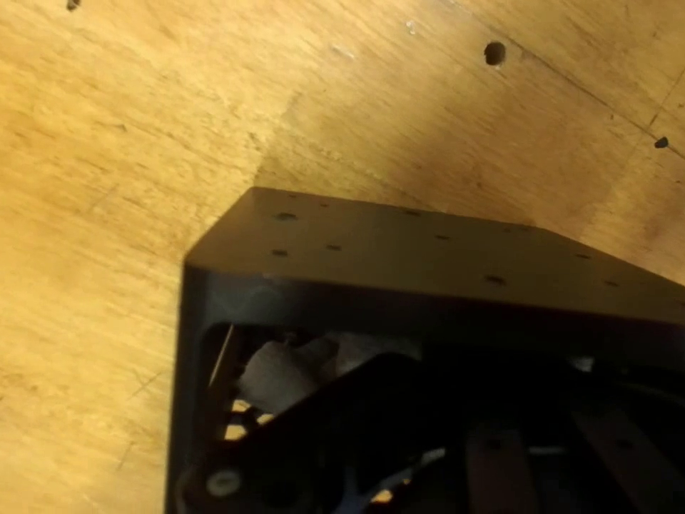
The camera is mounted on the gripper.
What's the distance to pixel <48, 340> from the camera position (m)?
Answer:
roughly 0.237 meters
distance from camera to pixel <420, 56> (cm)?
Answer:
roughly 21.8 centimeters
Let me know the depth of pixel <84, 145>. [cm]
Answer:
roughly 21.9 centimeters
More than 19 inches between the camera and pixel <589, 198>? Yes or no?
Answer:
no
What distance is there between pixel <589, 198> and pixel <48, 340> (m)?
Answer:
roughly 0.251 meters
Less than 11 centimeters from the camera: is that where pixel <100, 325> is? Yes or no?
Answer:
no
